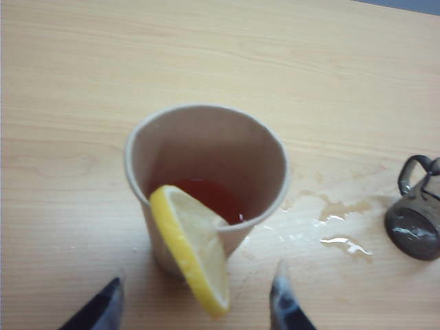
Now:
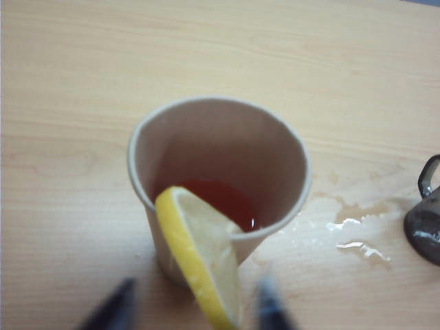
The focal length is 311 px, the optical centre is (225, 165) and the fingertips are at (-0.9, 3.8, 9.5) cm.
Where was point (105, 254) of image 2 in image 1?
[104, 248]
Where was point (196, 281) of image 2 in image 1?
[185, 264]
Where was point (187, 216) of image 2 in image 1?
[178, 210]
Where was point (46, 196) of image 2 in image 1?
[47, 195]
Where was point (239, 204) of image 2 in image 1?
[228, 201]
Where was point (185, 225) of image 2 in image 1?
[176, 218]
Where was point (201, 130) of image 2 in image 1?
[191, 134]
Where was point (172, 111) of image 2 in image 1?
[164, 117]
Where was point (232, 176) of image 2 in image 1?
[221, 176]
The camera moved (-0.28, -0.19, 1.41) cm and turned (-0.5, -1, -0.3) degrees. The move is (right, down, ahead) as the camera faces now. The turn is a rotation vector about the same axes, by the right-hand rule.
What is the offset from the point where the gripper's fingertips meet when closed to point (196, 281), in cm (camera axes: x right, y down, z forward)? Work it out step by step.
Match in image 1: (185, 264)
Lens distortion: small
With the camera's turn undone = (185, 264) rotated by (0.5, 1, 0.3) degrees = (190, 261)
Disparity in y = 261 − 281 = -20 px
Pixels from centre = 261 − 165 = 96 px
Depth = (focal length × move down − pixels from centre × move ahead) / disparity = (311 × (-0.19) − 96 × 1.41) / (-20) = (-59.09 − 135.36) / (-20) = -194.45 / (-20) = 9.7 cm
Right of the camera = (x − centre x) × depth / focal length = (196 − 225) × 9.7 / 311 = -0.9 cm
Down from the camera = (y − centre y) × depth / focal length = (281 − 165) × 9.7 / 311 = 3.6 cm
From the fingertips = (right, down, depth) − fingertips = (-0.9, 3.6, 9.7) − (-0.9, 3.8, 9.5) = (0.0, -0.2, 0.2) cm
If I closed now, would that point be between the fingertips? yes
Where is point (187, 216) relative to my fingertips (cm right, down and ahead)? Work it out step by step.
Match in image 1: (178, 210)
Lens distortion: small
With the camera's turn undone = (178, 210) rotated by (0.5, 1, 0.3) degrees = (183, 207)
Disparity in y = 207 − 216 = -9 px, too small to triangulate
Depth by eye ≈ 10.0 cm
Right of the camera = (x − centre x) × depth / focal length = (187 − 225) × 10.0 / 311 = -1.2 cm
Down from the camera = (y − centre y) × depth / focal length = (216 − 165) × 10.0 / 311 = 1.6 cm
From the fingertips = (right, down, depth) − fingertips = (-1.2, 1.6, 10.0) − (-0.9, 3.8, 9.5) = (-0.3, -2.2, 0.5) cm
If I closed now, would that point be between the fingertips? maybe
